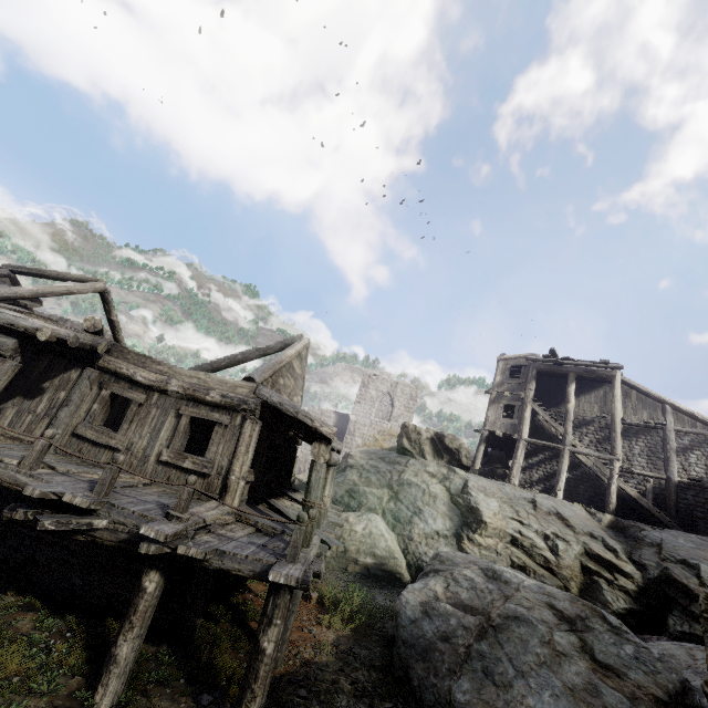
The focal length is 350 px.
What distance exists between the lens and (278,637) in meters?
5.70

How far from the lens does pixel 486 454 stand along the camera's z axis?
79.6 feet

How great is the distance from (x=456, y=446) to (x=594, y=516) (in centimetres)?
705

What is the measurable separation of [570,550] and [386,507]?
8056mm

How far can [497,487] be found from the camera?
17.7 metres

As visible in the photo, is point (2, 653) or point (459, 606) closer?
point (2, 653)

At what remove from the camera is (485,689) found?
21.6 ft

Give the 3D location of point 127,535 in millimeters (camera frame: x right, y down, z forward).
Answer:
(-3909, 3145, 6117)

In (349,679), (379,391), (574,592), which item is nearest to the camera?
(349,679)

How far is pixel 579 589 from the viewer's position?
14266 millimetres

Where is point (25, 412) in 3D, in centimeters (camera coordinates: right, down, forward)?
(-851, 151, 918)

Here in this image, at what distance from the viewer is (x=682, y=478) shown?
63.0ft

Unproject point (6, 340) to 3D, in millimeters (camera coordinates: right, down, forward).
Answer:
(-7425, -295, 7555)

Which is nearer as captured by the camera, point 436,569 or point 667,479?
point 436,569

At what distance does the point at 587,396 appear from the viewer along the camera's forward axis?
2316 centimetres

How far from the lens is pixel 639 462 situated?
20391 millimetres

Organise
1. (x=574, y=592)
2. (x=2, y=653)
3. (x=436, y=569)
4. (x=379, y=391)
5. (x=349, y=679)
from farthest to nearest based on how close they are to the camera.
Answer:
(x=379, y=391)
(x=574, y=592)
(x=436, y=569)
(x=349, y=679)
(x=2, y=653)

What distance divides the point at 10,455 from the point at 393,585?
43.9 ft

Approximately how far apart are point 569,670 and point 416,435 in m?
14.4

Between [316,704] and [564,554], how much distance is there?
12.3 m

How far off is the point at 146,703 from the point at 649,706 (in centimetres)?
792

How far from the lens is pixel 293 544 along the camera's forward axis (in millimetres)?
6156

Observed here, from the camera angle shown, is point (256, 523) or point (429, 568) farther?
point (429, 568)
